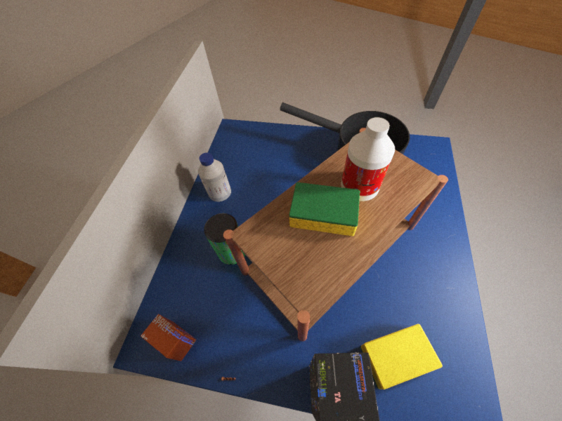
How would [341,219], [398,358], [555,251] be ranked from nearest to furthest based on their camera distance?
[341,219] → [398,358] → [555,251]

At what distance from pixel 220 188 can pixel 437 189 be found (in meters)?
0.472

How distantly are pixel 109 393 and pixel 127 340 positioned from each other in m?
1.005

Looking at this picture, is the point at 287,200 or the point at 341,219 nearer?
the point at 341,219

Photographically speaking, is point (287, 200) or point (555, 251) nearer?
point (287, 200)

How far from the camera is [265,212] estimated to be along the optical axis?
19.20 inches

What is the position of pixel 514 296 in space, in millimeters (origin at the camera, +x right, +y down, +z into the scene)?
(1155, 426, 1378)

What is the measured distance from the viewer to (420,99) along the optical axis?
2.211 m

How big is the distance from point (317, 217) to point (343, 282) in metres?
0.216

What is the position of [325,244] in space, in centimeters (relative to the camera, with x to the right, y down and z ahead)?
(7.2, 5.5, 44.9)

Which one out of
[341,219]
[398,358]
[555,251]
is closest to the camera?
[341,219]

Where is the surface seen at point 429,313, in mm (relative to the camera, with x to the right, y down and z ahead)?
(294, 205, 552)

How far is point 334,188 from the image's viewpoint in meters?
0.462

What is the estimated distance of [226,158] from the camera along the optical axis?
80.7 centimetres

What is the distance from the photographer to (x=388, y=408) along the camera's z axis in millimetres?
475

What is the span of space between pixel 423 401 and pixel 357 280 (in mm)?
229

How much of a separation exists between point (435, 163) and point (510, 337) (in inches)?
43.01

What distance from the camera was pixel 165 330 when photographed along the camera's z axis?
0.493m

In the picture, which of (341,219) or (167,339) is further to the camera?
(167,339)

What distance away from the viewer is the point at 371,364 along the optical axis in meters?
0.481

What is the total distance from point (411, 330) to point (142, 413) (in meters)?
1.274

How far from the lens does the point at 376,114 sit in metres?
0.744

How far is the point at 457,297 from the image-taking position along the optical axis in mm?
566
